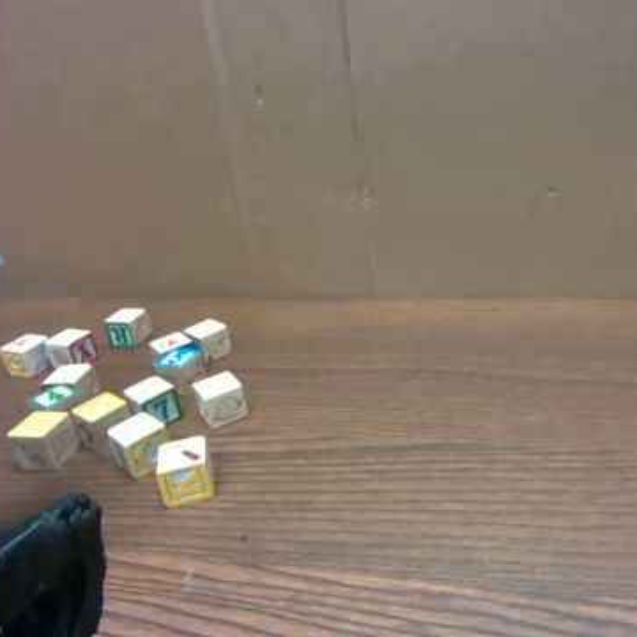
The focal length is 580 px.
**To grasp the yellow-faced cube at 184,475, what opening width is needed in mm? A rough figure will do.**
I'd put it at 32mm.

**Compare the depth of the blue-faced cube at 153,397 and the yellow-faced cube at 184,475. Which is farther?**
The blue-faced cube is the more distant one.

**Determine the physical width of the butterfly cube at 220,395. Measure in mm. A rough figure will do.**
Around 35mm across.

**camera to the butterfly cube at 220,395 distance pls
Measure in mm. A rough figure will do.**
Roughly 440mm.

